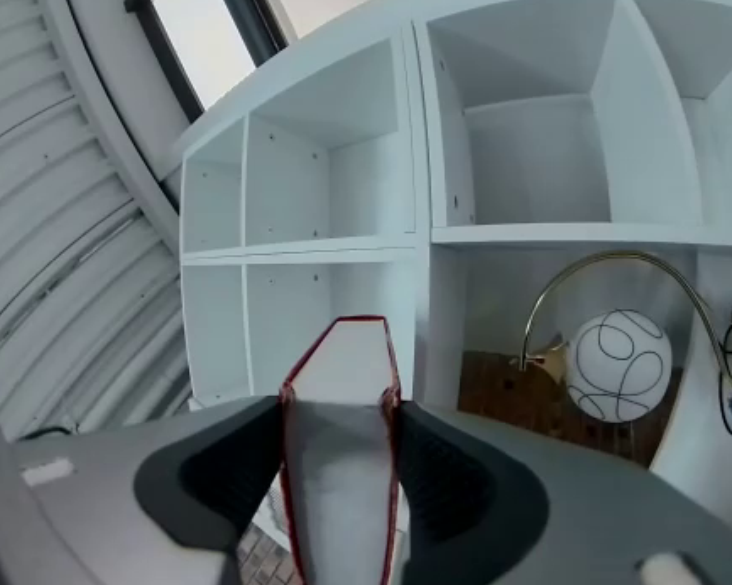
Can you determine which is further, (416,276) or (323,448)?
(416,276)

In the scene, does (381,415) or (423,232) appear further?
(423,232)

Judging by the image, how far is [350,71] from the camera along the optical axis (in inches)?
11.90

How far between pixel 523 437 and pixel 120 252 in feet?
5.941

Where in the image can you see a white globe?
(619, 360)

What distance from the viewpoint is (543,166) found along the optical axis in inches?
16.37

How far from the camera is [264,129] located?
0.417 meters

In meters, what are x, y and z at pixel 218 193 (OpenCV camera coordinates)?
(-0.417, -0.282, 0.629)

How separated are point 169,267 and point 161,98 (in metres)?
1.016

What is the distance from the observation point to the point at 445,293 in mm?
317

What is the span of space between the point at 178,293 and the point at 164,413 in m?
0.774

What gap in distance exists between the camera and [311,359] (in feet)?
0.386

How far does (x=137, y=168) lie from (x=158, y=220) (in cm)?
31.6

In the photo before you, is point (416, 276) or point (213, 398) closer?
point (416, 276)

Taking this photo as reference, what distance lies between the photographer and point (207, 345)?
64.5cm

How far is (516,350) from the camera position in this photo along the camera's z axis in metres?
0.916

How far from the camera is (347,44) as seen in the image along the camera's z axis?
10.51 inches

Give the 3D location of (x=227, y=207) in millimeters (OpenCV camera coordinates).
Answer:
(-402, -248, 657)
